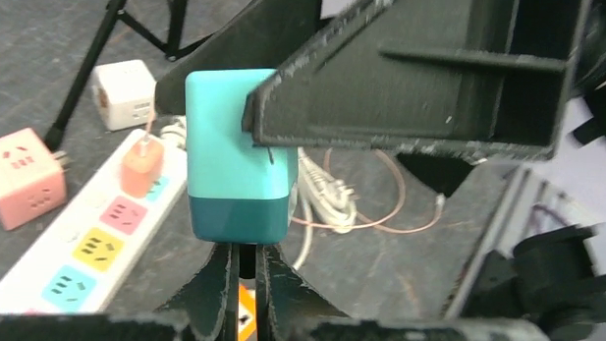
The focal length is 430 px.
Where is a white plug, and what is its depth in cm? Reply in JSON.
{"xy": [122, 80], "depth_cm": 46.3}
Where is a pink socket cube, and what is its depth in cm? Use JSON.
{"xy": [15, 171], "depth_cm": 36.3}
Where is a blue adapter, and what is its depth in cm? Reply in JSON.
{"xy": [241, 173], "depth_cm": 10.6}
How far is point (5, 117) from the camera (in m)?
0.46
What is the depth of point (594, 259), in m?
0.35
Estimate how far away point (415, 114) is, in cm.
10.9
